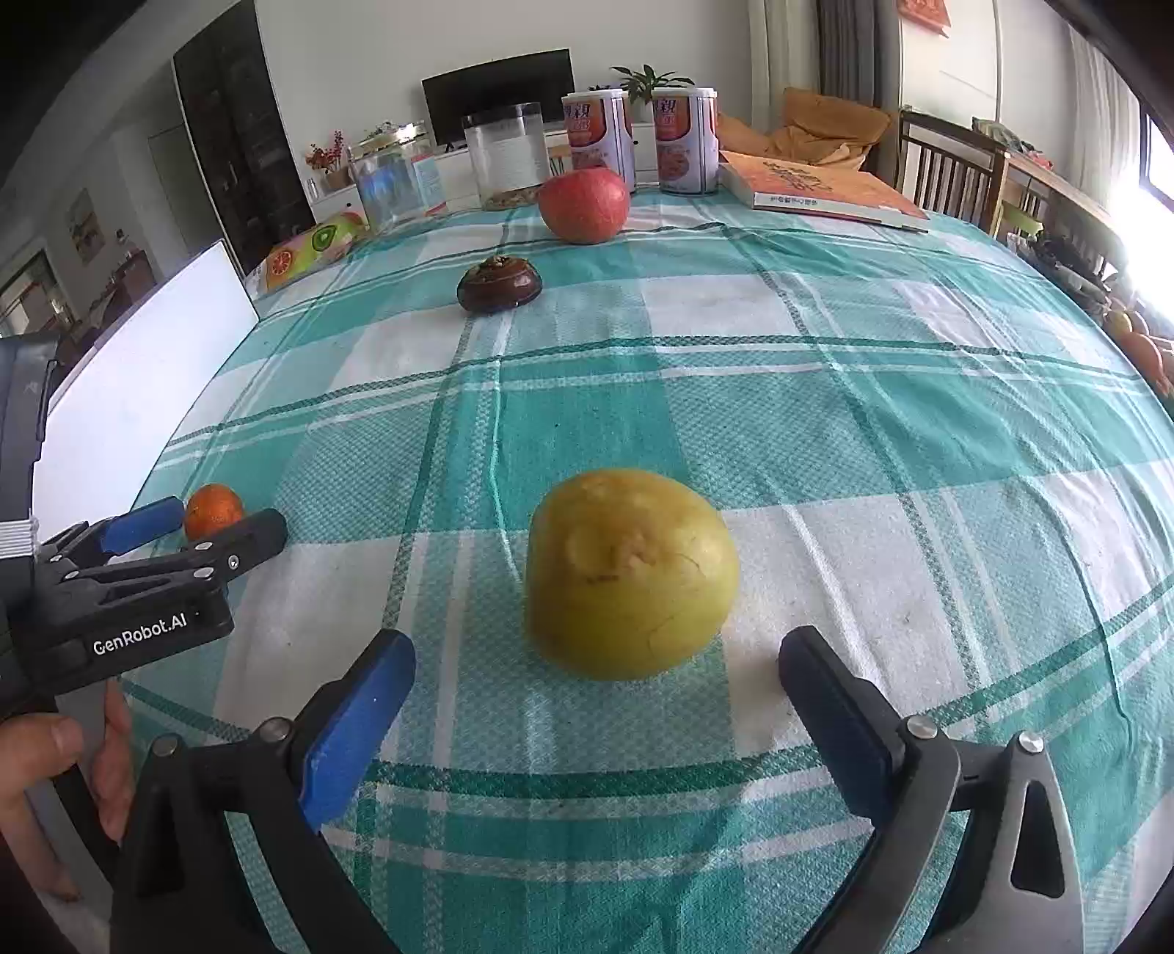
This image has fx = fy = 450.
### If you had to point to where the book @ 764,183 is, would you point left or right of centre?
right

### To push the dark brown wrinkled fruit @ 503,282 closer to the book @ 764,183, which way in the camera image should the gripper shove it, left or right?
right

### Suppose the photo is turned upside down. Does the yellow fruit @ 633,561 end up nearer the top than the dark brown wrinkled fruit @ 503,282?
yes

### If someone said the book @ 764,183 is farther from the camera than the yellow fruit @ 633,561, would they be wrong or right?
right

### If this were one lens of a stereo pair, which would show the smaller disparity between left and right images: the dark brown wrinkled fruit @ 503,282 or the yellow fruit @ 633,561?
the dark brown wrinkled fruit

